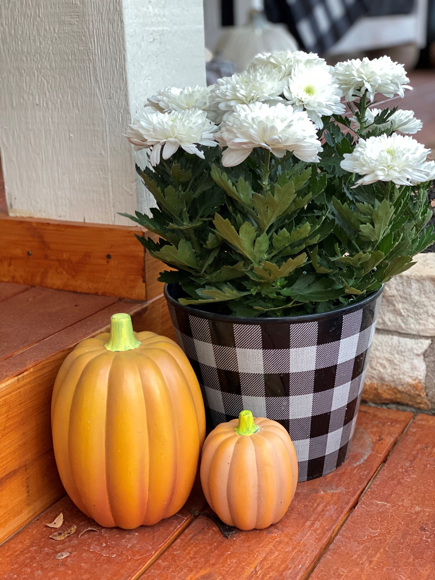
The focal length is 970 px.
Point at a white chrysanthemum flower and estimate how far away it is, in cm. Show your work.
Location: (268, 133)
Endpoints: (217, 133), (315, 134)
Size in pixels = sqrt((315 - 217)^2 + (134 - 133)^2) = 98 px
True size: about 9.9 cm
Depth = focal length * true size / size in pixels = 970 * 9.9 / 98 = 98.0 cm
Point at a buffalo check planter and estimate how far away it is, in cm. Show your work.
Location: (285, 372)
Endpoints: (175, 330), (359, 399)
Size in pixels = sqrt((359 - 175)^2 + (399 - 330)^2) = 197 px
True size: about 22.8 cm
Depth = focal length * true size / size in pixels = 970 * 22.8 / 197 = 112.3 cm
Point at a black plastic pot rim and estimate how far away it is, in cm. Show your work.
Location: (271, 318)
Endpoints: (169, 303), (377, 297)
Size in pixels = sqrt((377 - 169)^2 + (303 - 297)^2) = 208 px
True size: about 23.4 cm
Depth = focal length * true size / size in pixels = 970 * 23.4 / 208 = 109.1 cm
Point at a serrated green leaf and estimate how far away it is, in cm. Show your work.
Location: (214, 295)
Endpoints: (178, 300), (250, 292)
Size in pixels = sqrt((250 - 178)^2 + (300 - 292)^2) = 72 px
True size: about 7.9 cm
Depth = focal length * true size / size in pixels = 970 * 7.9 / 72 = 106.4 cm
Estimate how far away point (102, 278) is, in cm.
132.7
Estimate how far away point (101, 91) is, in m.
1.26
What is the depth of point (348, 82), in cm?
107.2
